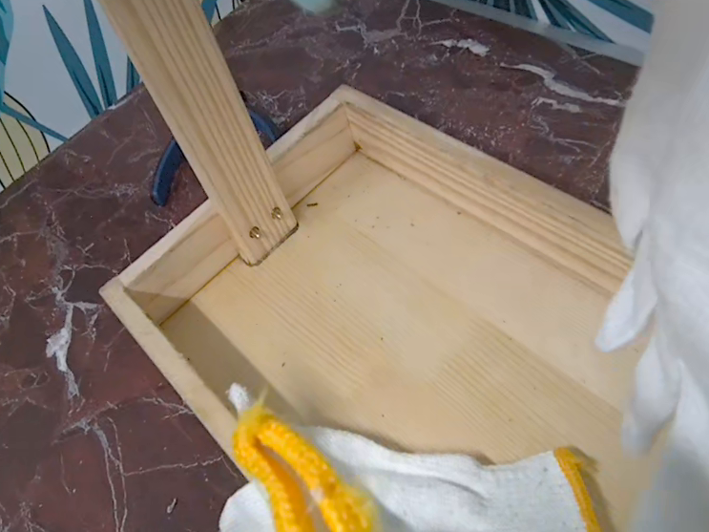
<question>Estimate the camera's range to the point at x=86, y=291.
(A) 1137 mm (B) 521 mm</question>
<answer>B</answer>
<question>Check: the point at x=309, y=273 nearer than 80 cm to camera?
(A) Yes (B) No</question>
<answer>A</answer>
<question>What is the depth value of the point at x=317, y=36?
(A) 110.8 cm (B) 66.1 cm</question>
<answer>B</answer>
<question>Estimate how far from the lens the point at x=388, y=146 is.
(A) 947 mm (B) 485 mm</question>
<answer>B</answer>
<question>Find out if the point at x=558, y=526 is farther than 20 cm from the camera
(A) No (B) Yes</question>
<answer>B</answer>
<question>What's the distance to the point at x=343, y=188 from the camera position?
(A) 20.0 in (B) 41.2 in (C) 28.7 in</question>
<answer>A</answer>
